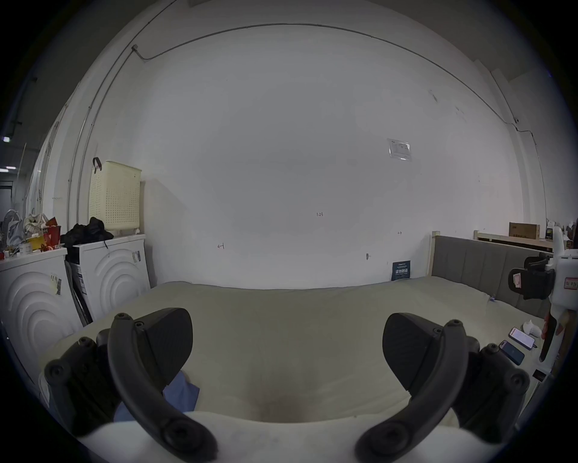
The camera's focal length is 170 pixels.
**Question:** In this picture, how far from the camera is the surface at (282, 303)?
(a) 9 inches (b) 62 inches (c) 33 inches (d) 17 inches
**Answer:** (c)

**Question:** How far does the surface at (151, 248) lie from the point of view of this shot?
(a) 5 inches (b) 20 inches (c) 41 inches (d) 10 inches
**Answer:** (c)

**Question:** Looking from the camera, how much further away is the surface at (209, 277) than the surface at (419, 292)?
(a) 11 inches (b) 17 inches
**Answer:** (a)

